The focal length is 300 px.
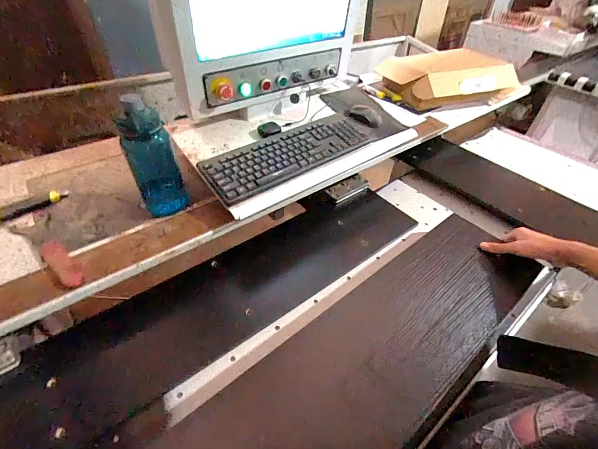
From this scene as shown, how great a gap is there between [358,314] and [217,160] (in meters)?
0.44

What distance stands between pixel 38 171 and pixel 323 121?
0.71 m

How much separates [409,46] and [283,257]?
1.71 meters

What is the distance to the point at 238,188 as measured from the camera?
61.9 cm

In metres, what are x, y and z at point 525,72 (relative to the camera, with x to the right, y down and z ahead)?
(1.594, -1.065, 2.119)

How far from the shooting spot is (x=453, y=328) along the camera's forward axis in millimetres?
530

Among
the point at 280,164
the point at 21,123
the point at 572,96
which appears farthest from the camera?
the point at 572,96

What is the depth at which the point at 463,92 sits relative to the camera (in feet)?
3.37

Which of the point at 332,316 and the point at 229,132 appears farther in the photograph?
the point at 229,132

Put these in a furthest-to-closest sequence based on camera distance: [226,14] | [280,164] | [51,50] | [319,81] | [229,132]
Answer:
1. [51,50]
2. [226,14]
3. [319,81]
4. [229,132]
5. [280,164]

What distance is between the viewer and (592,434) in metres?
0.20

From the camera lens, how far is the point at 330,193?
0.85m

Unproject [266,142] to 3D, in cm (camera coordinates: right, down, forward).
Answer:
(-7.8, -19.6, 72.1)

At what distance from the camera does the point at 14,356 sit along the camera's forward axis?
50.7 centimetres

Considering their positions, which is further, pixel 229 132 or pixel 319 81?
pixel 319 81

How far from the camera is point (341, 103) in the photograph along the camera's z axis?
2.980 feet

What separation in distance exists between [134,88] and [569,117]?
2654 millimetres

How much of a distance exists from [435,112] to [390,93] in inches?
7.11

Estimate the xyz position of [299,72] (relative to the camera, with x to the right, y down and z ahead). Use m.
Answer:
(0.002, -0.399, 0.789)

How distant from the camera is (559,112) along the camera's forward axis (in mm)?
2072

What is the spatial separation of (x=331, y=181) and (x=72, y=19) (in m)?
1.45

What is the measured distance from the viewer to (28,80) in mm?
1599

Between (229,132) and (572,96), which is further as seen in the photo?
(572,96)
